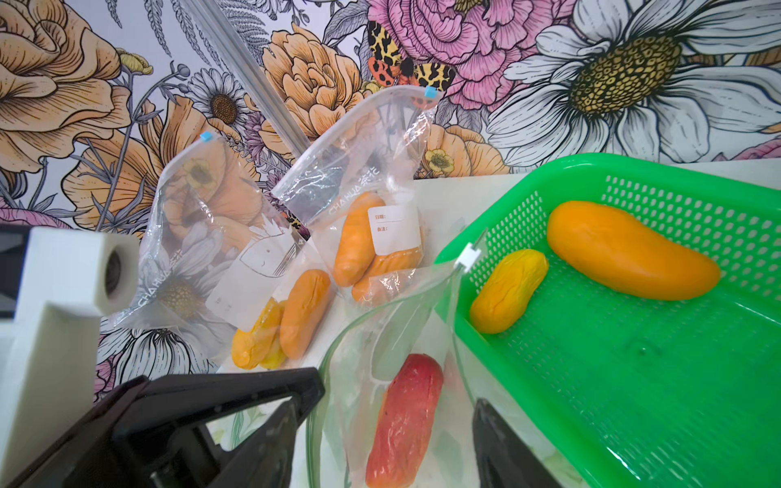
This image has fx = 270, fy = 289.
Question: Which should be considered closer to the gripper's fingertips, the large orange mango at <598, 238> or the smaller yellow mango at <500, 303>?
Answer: the smaller yellow mango

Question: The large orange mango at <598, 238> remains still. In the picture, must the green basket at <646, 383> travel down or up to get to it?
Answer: up

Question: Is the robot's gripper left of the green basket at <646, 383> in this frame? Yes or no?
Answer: yes

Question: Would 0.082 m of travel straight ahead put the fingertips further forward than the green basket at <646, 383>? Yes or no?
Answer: no

